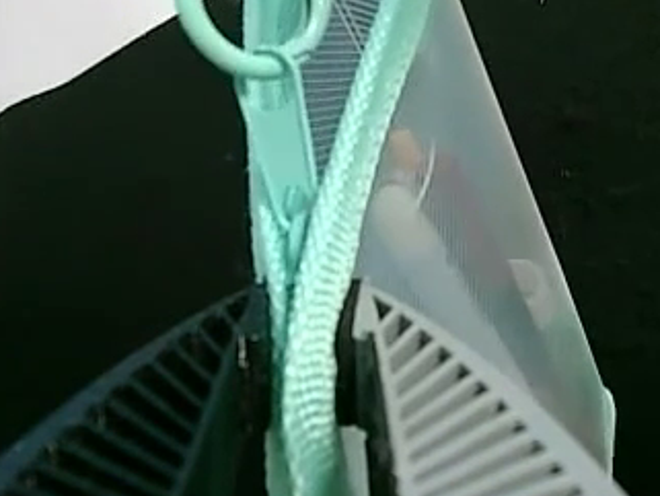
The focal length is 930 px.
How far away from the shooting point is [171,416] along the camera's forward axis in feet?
0.350

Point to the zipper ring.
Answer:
(214, 1)

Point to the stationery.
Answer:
[430, 200]

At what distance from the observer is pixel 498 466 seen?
9.7 centimetres

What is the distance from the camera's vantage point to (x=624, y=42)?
0.383 metres

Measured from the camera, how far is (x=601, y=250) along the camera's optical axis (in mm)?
337

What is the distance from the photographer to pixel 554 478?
0.312 feet

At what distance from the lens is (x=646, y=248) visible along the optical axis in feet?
1.086

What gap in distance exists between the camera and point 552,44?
1.301 feet

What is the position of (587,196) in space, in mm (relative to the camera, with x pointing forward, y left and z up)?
(351, -97, 19)

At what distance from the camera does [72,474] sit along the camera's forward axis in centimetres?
9.8

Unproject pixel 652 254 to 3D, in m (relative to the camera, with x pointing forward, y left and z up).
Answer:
(0.329, -0.114, -0.002)
